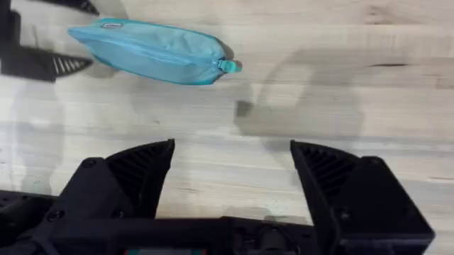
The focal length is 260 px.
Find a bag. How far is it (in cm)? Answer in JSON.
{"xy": [166, 53], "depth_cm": 35.0}
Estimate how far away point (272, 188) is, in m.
0.46
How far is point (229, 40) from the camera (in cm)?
42.2
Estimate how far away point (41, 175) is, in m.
0.53
